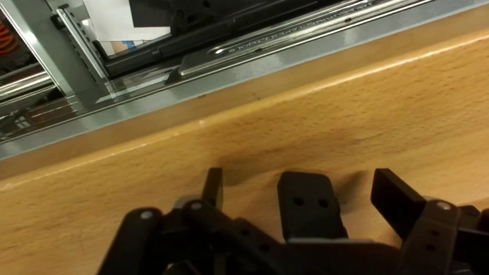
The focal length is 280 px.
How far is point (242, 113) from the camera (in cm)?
14.7
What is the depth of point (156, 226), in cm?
10.1
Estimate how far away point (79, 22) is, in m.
0.327
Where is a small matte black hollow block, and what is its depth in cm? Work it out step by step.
Location: (308, 201)
Endpoints: (279, 207), (338, 202)
Apparent size = √((338 - 279)² + (207 - 202)²) = 59 px
True size ≈ 3.3 cm
Depth = focal length × true size / apparent size = 280 × 3.3 / 59 = 15.7 cm
